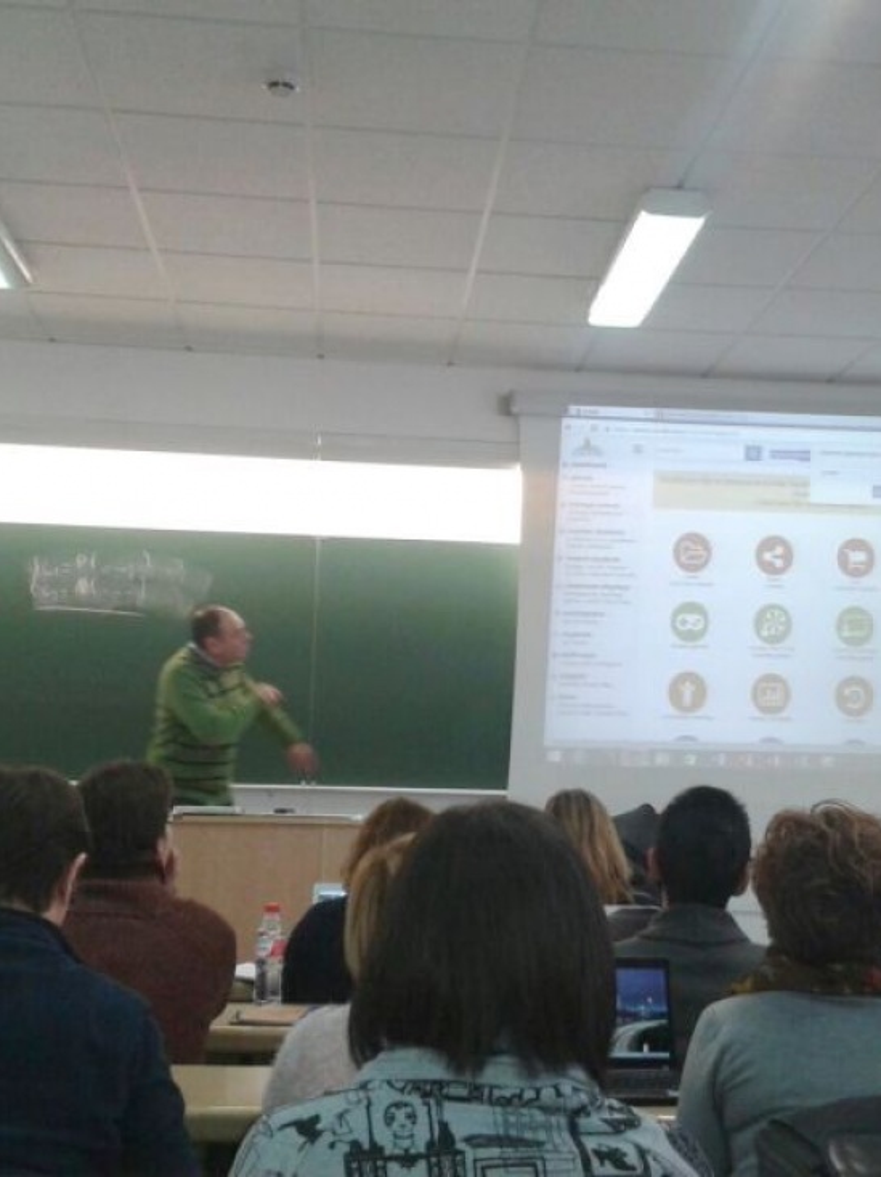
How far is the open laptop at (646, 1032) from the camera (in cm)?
248.8
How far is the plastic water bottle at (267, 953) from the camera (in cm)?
359.8
